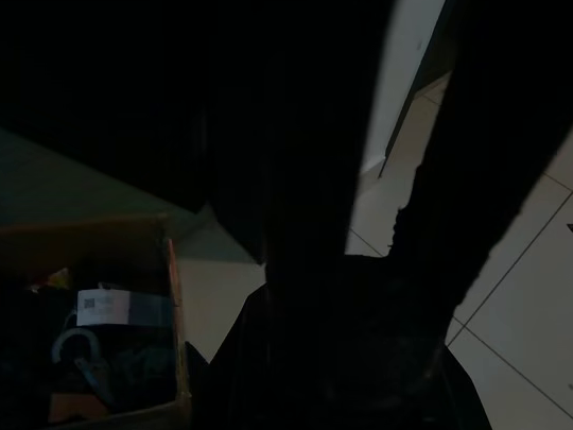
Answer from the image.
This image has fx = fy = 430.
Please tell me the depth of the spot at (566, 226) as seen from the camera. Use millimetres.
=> Maybe 964 mm.
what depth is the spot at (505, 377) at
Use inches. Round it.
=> Close to 31 in.
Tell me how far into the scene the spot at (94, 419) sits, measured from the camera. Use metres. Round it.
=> Its depth is about 0.53 m.
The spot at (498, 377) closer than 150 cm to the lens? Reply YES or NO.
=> YES.
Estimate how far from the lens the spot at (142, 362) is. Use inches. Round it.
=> It's roughly 25 in from the lens.
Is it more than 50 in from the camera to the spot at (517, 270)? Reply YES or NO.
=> NO.
